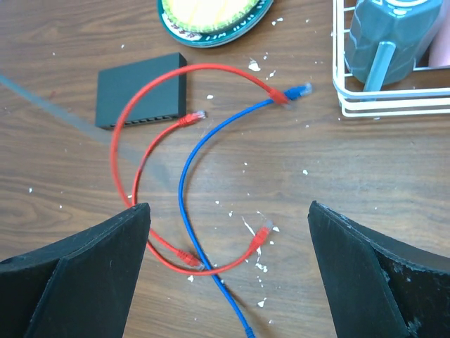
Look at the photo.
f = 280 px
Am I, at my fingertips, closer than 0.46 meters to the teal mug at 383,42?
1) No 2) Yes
2)
